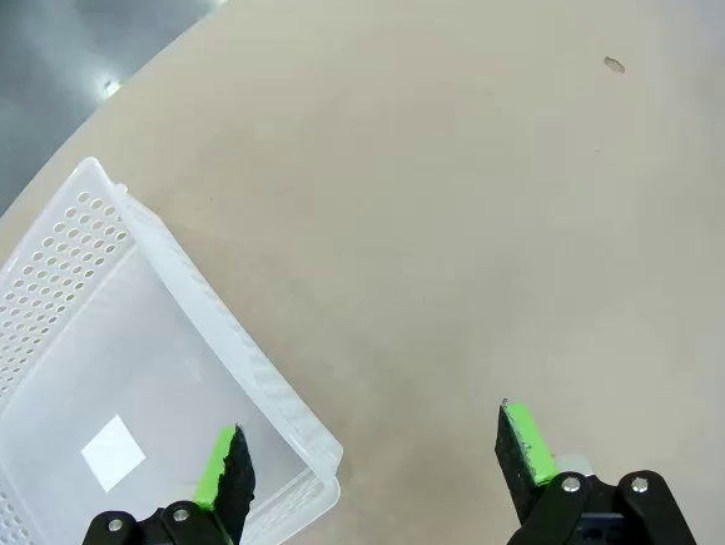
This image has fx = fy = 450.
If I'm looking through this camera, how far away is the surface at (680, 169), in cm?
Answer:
That's 23.6 centimeters.
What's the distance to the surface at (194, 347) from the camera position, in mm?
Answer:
It's 259 millimeters away.
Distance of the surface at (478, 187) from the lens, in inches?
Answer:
About 9.9 inches.
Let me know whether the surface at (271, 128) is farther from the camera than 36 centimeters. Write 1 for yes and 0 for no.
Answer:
0
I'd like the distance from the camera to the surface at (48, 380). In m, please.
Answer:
Looks like 0.272 meters.
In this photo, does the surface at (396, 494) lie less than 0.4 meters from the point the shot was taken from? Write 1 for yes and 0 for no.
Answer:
1
